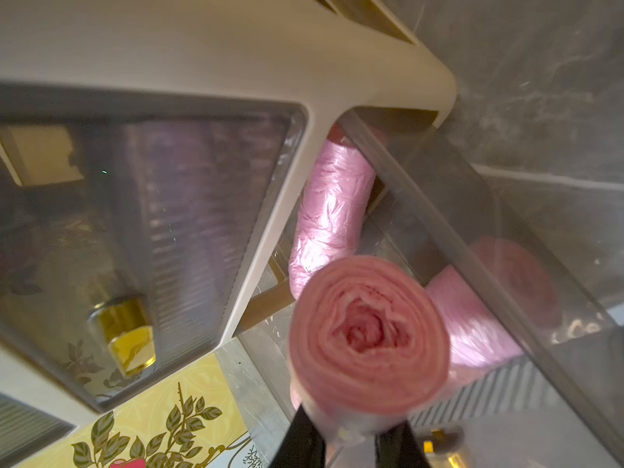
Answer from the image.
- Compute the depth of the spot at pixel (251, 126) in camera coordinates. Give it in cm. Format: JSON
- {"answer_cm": 6.4}
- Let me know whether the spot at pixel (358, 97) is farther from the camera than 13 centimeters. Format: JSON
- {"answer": false}
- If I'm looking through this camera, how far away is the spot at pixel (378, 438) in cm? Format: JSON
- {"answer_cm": 6.8}
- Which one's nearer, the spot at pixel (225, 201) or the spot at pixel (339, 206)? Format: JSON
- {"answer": "spot at pixel (225, 201)"}
